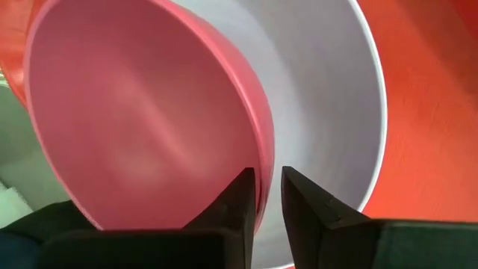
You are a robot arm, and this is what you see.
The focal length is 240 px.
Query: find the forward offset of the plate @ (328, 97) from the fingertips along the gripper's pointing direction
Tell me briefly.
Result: That'd be 39 millimetres.
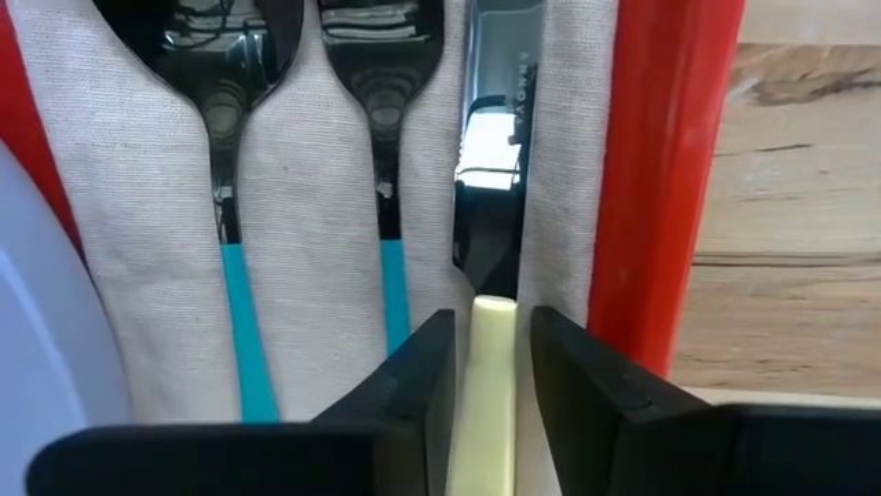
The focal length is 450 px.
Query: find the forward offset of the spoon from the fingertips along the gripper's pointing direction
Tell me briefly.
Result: That'd be 6 millimetres.
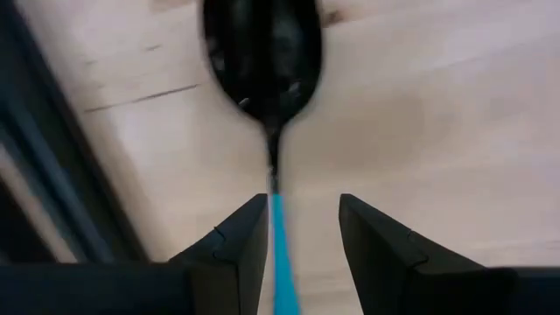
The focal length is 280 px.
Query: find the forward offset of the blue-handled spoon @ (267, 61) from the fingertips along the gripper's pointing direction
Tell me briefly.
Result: That'd be 16 millimetres.
